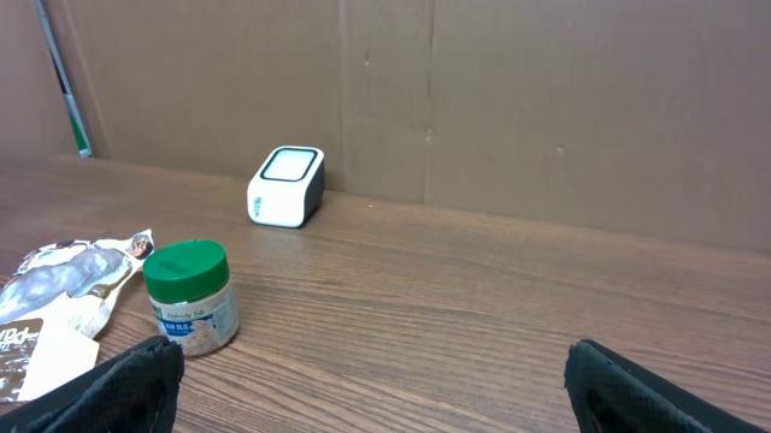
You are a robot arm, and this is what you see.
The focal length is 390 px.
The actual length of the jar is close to 10 cm.
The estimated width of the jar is 6 cm.
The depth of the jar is 31 cm.
